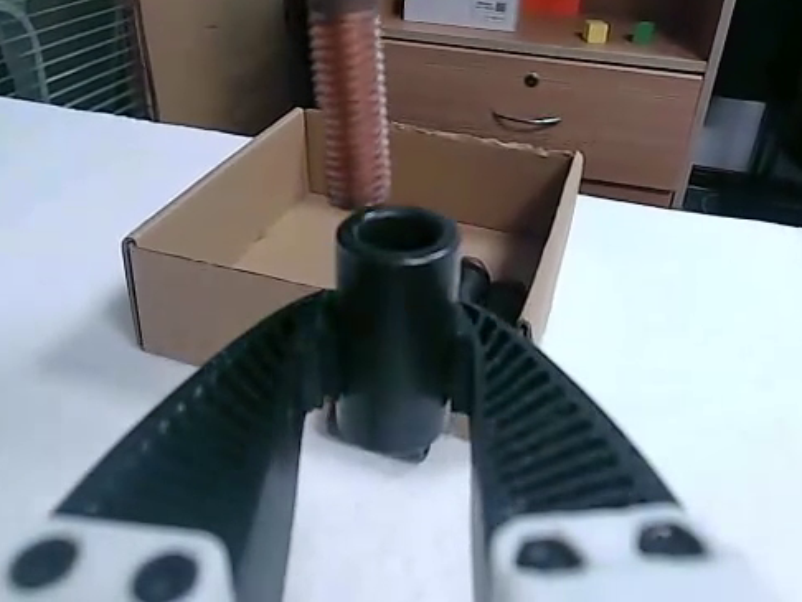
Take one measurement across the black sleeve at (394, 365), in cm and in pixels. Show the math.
True size ≈ 4.6 cm
Edge pixels: (389, 456), (404, 206)
Size in the image = √((404 - 389)² + (456 - 206)²) = 250 px
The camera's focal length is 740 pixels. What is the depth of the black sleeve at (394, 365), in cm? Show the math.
Distance from the camera = focal length · true size / size in the image = 740 · 4.6 / 250 = 13.6 cm
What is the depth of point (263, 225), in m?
0.450
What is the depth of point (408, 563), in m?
0.252
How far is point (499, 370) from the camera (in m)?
0.114
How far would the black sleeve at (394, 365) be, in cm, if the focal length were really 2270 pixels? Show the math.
Distance from the camera = focal length · true size / size in the image = 2270 · 4.6 / 250 = 41.8 cm
